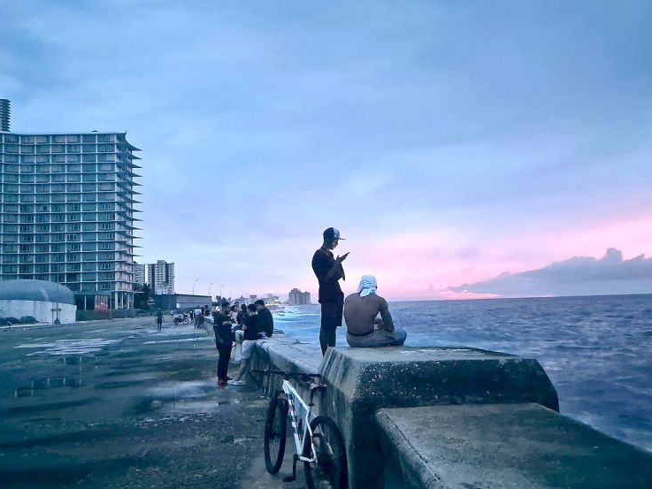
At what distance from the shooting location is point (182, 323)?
59353mm

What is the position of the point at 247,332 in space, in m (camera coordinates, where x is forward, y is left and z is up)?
(10.47, 1.52, -1.71)

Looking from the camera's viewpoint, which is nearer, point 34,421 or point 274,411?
point 274,411

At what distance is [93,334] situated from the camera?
3667 centimetres

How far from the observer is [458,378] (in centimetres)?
339

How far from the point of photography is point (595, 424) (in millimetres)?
12608

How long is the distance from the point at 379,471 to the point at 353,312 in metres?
2.22

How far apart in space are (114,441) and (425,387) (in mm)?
4243

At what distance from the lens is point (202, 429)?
654cm

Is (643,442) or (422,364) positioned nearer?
(422,364)

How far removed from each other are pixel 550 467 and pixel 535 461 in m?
0.09

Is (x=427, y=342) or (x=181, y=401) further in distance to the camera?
(x=427, y=342)

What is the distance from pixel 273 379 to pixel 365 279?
11.6ft

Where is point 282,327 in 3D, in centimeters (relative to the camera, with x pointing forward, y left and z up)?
(6215, 498, -953)

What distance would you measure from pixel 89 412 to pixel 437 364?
631 centimetres

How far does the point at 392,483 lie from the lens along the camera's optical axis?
3.03 m

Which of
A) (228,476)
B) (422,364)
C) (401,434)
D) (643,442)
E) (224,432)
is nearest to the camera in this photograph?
(401,434)

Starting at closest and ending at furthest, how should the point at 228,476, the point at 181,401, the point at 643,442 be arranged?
the point at 228,476, the point at 181,401, the point at 643,442

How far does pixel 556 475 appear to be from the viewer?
7.29ft

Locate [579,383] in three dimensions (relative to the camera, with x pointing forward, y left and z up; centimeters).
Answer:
(1838, -832, -459)

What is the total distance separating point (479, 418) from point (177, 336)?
28.1 m

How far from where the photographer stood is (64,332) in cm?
4396

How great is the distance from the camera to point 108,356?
17.5 m
